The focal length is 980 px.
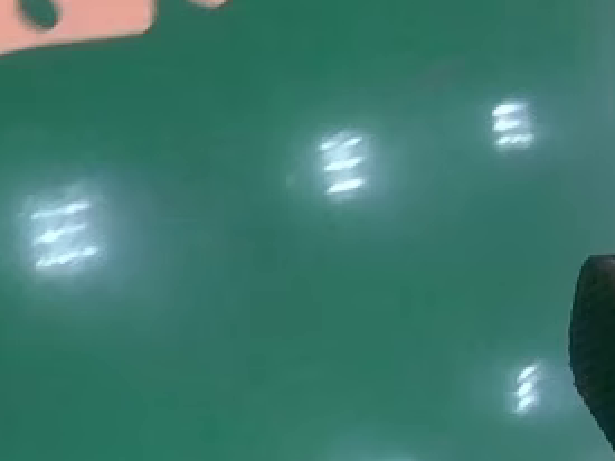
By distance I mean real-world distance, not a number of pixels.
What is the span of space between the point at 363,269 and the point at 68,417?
31.0 centimetres

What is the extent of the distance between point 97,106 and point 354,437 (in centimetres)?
34.8

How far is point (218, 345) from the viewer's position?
65.9 cm

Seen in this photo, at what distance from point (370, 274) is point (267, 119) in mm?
169

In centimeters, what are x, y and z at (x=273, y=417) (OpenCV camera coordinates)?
(-2.6, 13.4, 70.1)

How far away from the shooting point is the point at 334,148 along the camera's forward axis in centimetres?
77.2

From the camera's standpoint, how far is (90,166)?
57.7cm

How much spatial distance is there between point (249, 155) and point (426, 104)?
0.243 m

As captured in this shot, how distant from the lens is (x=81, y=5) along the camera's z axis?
499mm

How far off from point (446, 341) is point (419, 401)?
68mm

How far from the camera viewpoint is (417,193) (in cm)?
86.4

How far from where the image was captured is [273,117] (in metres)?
0.714

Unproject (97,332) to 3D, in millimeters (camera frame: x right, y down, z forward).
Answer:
(-127, 61, 577)

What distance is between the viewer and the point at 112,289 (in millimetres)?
587

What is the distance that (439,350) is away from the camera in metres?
0.882

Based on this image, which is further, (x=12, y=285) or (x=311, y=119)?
(x=311, y=119)

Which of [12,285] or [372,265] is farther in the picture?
[372,265]

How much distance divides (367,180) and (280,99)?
0.397 feet

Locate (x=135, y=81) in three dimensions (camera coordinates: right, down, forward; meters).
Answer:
(-0.109, -0.094, 0.608)

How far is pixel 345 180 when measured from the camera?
781 millimetres
